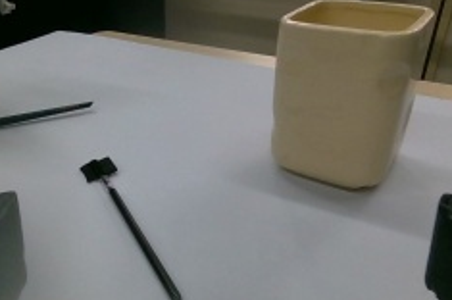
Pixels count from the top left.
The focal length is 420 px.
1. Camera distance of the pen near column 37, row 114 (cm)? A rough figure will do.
42 centimeters
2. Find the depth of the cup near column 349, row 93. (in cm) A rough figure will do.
25 centimeters
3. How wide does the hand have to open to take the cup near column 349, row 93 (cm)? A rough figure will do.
9 centimeters
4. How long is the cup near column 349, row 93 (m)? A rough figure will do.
0.13 meters
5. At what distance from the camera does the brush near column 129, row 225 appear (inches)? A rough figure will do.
11 inches
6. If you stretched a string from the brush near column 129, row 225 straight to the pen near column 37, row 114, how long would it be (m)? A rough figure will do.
0.21 meters
